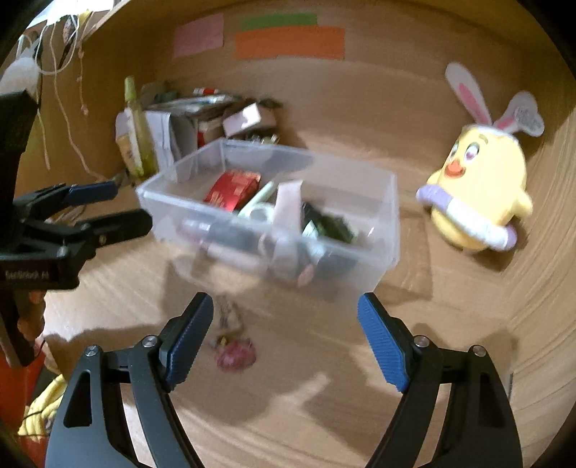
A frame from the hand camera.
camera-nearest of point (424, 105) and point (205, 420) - Point (205, 420)
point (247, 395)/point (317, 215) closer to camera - Point (247, 395)
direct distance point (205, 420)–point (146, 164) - 424 millimeters
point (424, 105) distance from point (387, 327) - 355 millimeters
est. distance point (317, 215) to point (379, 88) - 249 millimeters
